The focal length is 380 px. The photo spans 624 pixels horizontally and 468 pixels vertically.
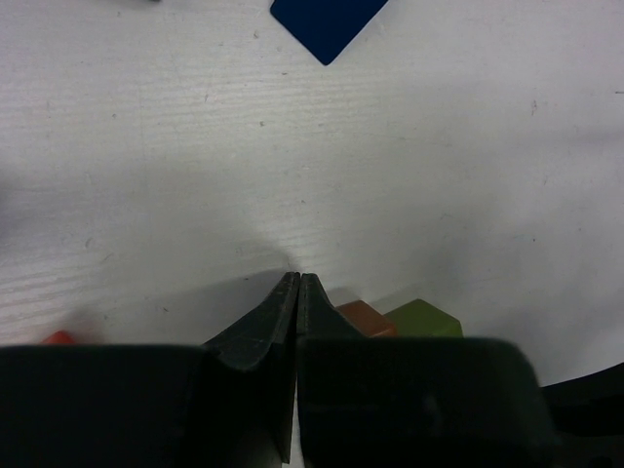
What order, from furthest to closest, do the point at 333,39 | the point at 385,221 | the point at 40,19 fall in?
1. the point at 385,221
2. the point at 333,39
3. the point at 40,19

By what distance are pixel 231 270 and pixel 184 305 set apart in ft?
0.072

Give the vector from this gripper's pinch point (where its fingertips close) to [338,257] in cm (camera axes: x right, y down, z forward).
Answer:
(1.7, -1.5, 1.7)

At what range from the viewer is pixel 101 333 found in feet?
0.449

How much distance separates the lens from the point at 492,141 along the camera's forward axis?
18.3 cm

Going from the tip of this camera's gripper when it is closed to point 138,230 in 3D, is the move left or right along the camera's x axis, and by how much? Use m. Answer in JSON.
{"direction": "left", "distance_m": 0.056}

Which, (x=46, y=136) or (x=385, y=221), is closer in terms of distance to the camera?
(x=46, y=136)

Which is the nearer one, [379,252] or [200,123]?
[200,123]

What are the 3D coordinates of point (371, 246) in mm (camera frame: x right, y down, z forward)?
(24, 4, 169)

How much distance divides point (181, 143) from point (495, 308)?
174 millimetres

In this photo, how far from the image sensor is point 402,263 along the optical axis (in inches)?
6.96

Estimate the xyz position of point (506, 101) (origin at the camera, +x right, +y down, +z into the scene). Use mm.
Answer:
(91, -65, 182)

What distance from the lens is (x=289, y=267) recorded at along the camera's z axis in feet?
0.517

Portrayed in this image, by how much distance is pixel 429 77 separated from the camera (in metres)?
0.165

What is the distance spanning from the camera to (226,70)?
0.136 meters

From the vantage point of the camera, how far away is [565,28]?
18.7 centimetres

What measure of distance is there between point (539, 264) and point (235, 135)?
175 millimetres

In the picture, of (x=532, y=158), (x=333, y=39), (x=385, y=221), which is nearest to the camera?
(x=333, y=39)

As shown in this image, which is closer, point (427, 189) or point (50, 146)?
point (50, 146)

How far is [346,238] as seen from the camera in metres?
0.165

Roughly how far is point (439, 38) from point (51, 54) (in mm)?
147

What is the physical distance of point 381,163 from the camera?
16.4cm

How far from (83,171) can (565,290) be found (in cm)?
24.8

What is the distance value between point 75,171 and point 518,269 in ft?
0.681

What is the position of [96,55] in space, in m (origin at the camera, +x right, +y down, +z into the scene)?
(-0.072, -0.059, 0.122)

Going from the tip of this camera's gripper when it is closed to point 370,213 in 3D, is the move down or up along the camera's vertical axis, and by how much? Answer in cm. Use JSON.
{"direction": "up", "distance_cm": 3.5}

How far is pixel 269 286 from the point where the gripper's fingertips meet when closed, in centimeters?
1.5
